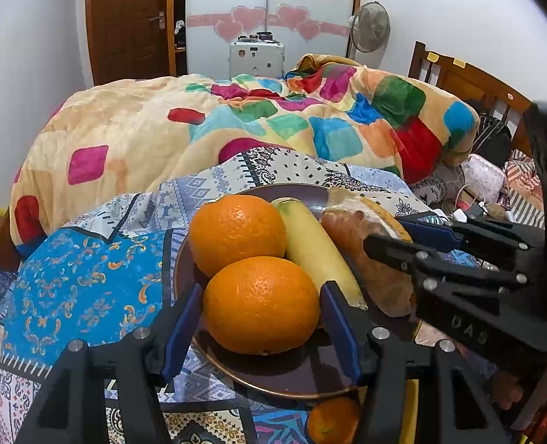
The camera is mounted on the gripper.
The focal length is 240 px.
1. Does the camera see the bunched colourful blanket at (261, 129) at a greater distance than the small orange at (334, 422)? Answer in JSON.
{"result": true}
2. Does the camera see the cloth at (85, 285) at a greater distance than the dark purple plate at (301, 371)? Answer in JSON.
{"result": true}
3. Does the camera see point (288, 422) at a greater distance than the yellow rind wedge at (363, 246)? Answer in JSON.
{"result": false}
